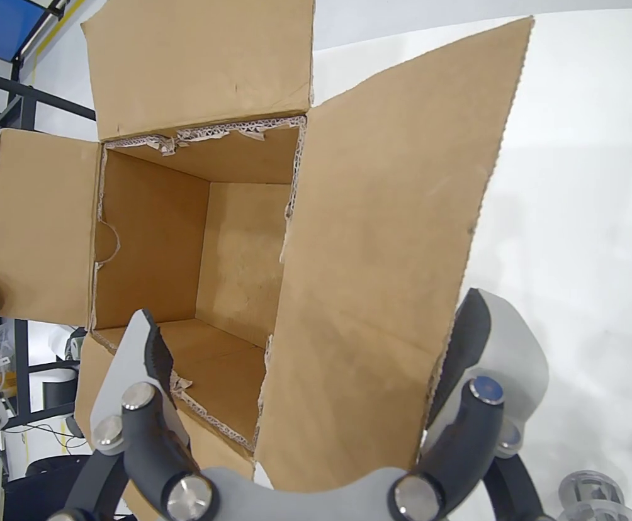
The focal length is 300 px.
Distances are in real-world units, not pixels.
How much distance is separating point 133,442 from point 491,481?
0.091 m

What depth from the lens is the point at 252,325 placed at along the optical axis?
0.409m

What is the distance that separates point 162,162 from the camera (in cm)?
37.5

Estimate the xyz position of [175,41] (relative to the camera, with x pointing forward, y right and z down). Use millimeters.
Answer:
(232, -109, -168)

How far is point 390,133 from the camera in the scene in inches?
4.63

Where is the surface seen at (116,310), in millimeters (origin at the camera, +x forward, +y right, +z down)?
(381, -255, 65)

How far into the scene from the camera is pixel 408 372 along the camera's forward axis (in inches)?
4.09

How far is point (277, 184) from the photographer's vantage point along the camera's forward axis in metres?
0.387

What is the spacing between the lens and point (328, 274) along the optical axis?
0.139 m

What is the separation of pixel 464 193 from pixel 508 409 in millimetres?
63

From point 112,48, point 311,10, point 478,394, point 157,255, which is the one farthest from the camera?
point 157,255

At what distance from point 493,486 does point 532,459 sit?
0.243m

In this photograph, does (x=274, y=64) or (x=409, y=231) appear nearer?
(x=409, y=231)

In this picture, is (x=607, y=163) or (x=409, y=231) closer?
(x=409, y=231)

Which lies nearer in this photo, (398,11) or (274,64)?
(274,64)

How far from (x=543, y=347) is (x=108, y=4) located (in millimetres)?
503

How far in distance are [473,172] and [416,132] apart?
2.7 cm

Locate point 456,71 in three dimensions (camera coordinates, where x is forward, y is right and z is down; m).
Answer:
(0.099, 0.046, -0.062)

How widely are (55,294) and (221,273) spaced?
0.198 metres

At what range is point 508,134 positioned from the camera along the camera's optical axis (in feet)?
0.855

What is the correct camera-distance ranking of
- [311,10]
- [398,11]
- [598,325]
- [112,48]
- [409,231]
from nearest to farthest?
[409,231]
[311,10]
[598,325]
[112,48]
[398,11]

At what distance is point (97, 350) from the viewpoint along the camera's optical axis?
1.093 ft

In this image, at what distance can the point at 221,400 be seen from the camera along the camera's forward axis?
271 millimetres
